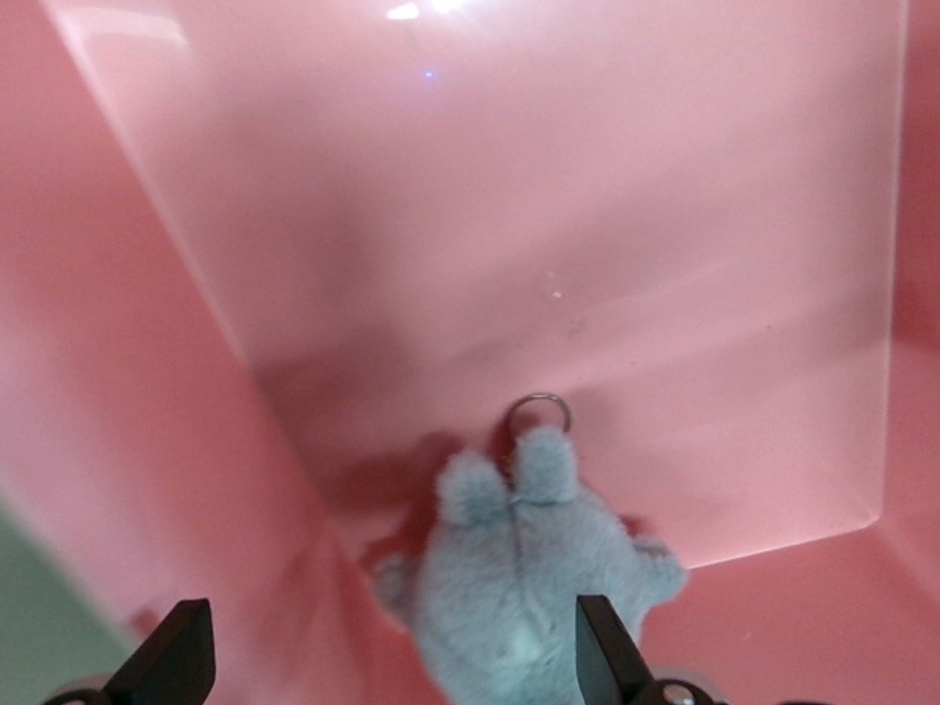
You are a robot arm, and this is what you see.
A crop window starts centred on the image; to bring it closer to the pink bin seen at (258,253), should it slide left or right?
Left.
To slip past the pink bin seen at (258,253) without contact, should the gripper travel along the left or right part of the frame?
Right.
